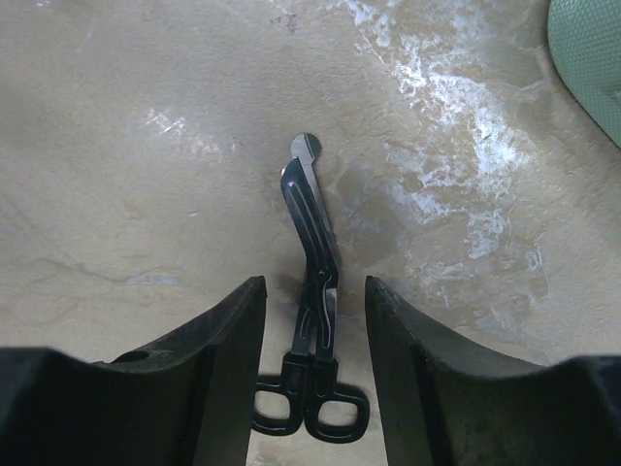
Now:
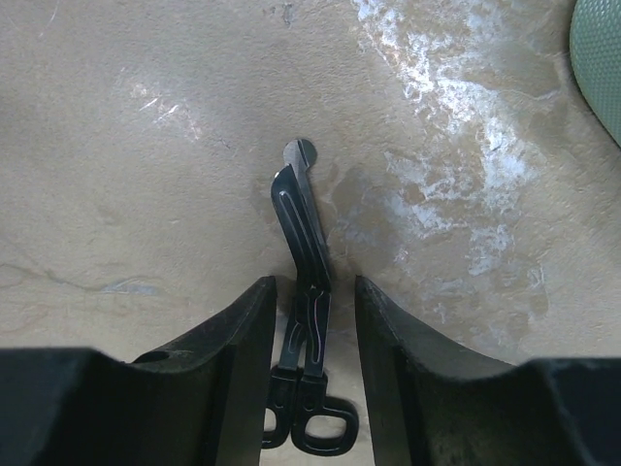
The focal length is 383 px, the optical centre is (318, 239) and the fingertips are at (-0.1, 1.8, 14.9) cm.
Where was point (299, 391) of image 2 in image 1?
[311, 377]
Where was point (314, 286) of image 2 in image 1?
[323, 271]
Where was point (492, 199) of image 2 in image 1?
[487, 184]
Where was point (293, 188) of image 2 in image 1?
[301, 180]
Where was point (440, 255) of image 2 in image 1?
[440, 240]
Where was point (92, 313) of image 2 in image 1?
[118, 303]
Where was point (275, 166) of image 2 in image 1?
[283, 160]
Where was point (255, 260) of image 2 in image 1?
[267, 249]
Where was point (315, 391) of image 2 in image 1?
[327, 377]
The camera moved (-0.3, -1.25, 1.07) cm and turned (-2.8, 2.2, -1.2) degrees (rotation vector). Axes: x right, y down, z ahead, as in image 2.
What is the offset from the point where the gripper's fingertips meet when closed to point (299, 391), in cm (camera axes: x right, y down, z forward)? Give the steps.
Same point in image 1: (311, 377)
Lens distortion: small
Without the rotation = (311, 377) rotated by (2.8, -2.2, 1.2) degrees = (294, 356)
Parallax in y = 356 - 391 = -35 px
Pixels from centre = 356 - 239 = 117 px
Depth = (focal length * move down - pixels from centre * move ahead) / parallax = (383 * (-1.25) - 117 * 1.07) / (-35) = (-478.75 - 125.19) / (-35) = -603.94 / (-35) = 17.3 cm
Right of the camera = (x - centre x) * depth / focal length = (299 - 318) * 17.3 / 383 = -0.9 cm
Down from the camera = (y - centre y) * depth / focal length = (391 - 239) * 17.3 / 383 = 6.9 cm
Offset = (right, down, depth) - fingertips = (-0.9, 6.9, 17.3) - (-0.1, 1.8, 14.9) = (-0.8, 5.1, 2.4) cm
Is that point where the fingertips would close? no
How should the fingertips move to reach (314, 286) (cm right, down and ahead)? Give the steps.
Same point in image 1: (323, 271)
Lens distortion: small
Without the rotation = (323, 271) rotated by (2.8, -2.2, 1.2) degrees = (308, 252)
Parallax in y = 252 - 286 = -34 px
Pixels from centre = 252 - 239 = 13 px
Depth = (focal length * move down - pixels from centre * move ahead) / parallax = (383 * (-1.25) - 13 * 1.07) / (-34) = (-478.75 - 13.91) / (-34) = -492.66 / (-34) = 14.5 cm
Right of the camera = (x - centre x) * depth / focal length = (314 - 318) * 14.5 / 383 = -0.2 cm
Down from the camera = (y - centre y) * depth / focal length = (286 - 239) * 14.5 / 383 = 1.8 cm
Offset = (right, down, depth) - fingertips = (-0.2, 1.8, 14.5) - (-0.1, 1.8, 14.9) = (-0.1, 0.0, -0.4) cm
Is that point where the fingertips would close? yes
